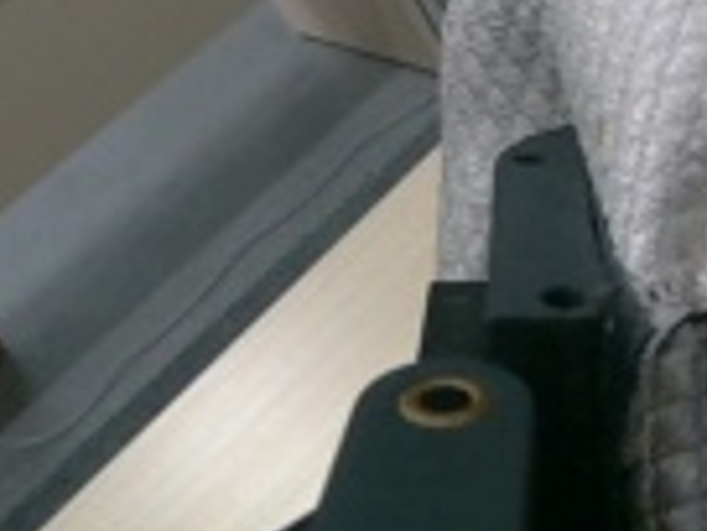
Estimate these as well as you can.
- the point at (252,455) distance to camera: 51.4 centimetres
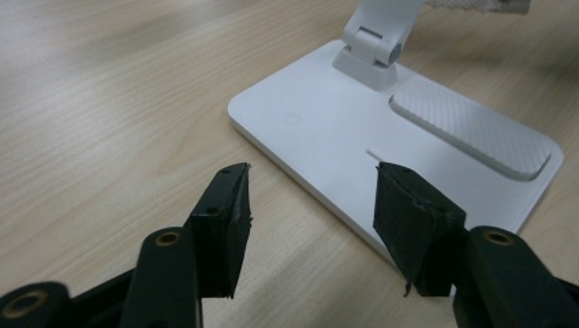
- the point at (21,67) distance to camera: 24.5 centimetres
